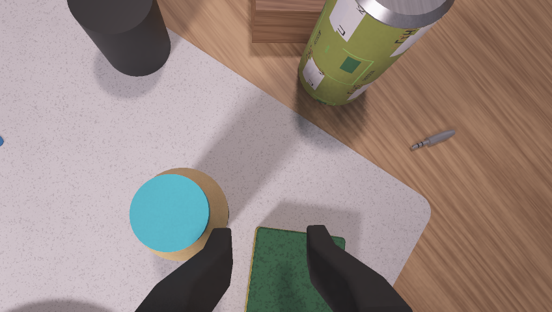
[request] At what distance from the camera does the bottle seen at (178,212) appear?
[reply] around 156 mm
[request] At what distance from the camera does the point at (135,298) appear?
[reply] around 269 mm
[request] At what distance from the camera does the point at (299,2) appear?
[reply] around 261 mm
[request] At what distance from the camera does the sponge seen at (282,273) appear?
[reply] around 256 mm
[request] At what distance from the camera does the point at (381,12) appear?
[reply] around 174 mm
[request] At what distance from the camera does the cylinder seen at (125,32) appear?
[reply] around 226 mm
